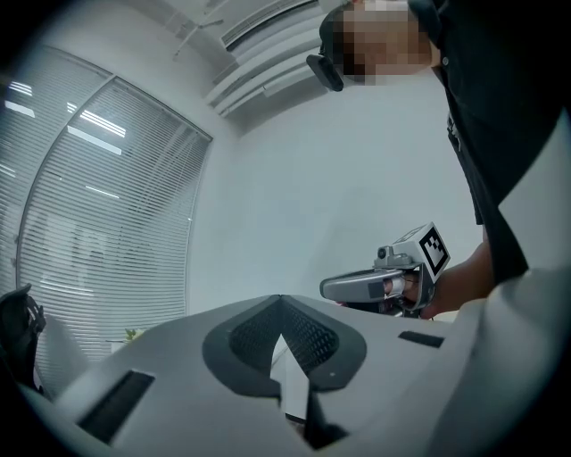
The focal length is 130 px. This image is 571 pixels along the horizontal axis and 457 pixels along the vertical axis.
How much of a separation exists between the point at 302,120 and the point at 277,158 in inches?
19.04

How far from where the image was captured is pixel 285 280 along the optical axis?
0.76 m

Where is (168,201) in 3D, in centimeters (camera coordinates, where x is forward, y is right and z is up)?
(80.7, -86.7, 20.4)

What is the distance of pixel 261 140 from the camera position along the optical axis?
122.7 centimetres

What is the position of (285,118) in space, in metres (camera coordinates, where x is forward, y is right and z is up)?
(1.174, 0.003, 1.155)

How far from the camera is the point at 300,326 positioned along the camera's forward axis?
0.08m

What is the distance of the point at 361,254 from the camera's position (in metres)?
0.60

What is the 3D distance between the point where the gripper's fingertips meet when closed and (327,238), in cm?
62.9

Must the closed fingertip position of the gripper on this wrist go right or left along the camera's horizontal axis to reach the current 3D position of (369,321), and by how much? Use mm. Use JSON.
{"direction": "right", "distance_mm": 37}

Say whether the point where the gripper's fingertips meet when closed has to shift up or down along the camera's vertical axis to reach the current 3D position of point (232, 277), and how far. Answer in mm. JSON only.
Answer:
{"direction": "down", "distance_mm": 317}

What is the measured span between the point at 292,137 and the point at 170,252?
1322 mm

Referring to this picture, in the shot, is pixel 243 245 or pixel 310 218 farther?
pixel 243 245

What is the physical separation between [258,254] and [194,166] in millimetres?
975

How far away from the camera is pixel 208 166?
1123 mm

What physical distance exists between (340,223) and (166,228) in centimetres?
114.9

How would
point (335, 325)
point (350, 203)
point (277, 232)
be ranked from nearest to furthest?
point (335, 325)
point (350, 203)
point (277, 232)

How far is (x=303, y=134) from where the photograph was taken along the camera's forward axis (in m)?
0.99

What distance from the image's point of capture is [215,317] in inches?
2.56

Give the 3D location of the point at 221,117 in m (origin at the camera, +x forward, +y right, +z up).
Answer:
(1.282, -0.773, 1.369)

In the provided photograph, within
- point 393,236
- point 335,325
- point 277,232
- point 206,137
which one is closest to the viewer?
point 335,325

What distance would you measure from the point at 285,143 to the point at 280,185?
439mm

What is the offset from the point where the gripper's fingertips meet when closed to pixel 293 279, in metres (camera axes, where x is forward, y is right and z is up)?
(0.628, 0.044, -0.239)

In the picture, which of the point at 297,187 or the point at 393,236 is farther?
the point at 297,187

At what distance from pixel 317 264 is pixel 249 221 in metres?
0.59

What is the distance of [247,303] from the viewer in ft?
0.28

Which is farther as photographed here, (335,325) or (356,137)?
(356,137)

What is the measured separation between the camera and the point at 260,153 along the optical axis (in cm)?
118.0
